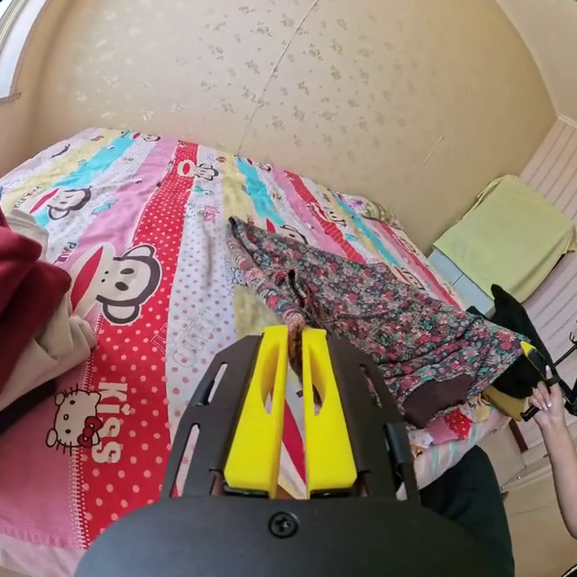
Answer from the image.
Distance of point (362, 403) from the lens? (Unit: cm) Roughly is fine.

It's about 8 centimetres away.

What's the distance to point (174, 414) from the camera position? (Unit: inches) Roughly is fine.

10 inches or so.

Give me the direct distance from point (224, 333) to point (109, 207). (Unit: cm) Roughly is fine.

Estimated: 45 centimetres.

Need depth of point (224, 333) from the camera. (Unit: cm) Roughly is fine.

Roughly 36 centimetres.

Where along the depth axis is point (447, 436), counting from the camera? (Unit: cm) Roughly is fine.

The depth is 37 centimetres.

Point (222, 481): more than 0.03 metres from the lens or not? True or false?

True

